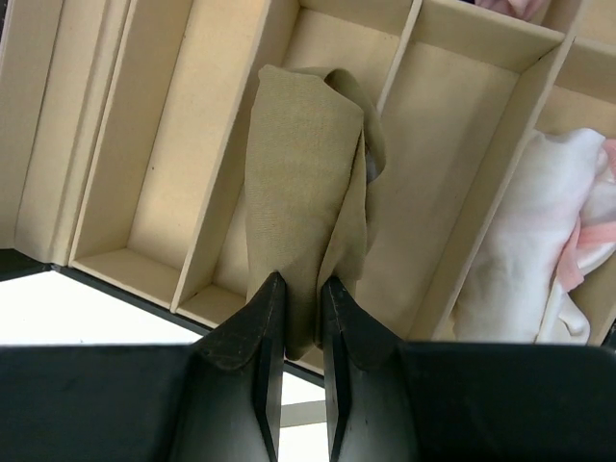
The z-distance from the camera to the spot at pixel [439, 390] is 0.03 m.
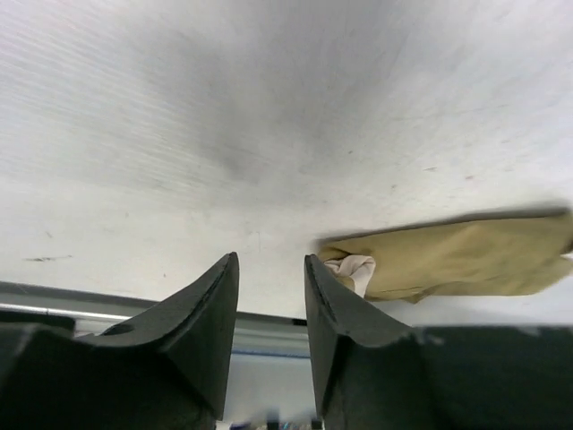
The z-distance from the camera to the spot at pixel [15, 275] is 0.22 m.
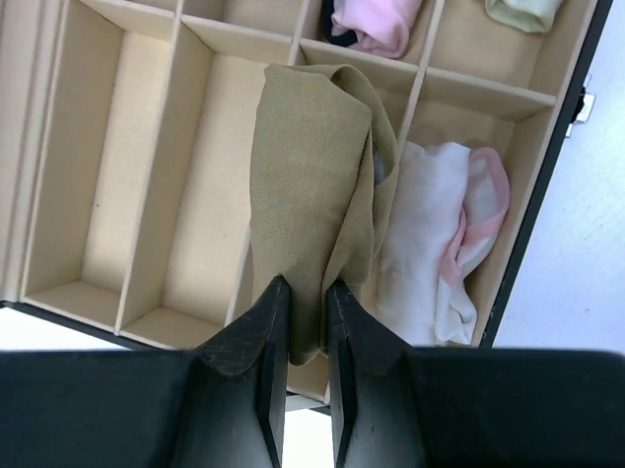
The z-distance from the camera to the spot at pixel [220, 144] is 0.23 m.
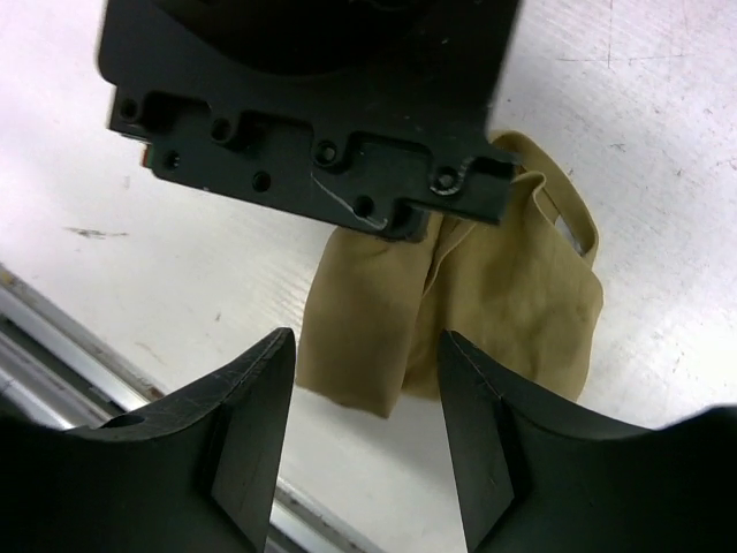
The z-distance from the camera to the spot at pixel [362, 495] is 0.19 m.
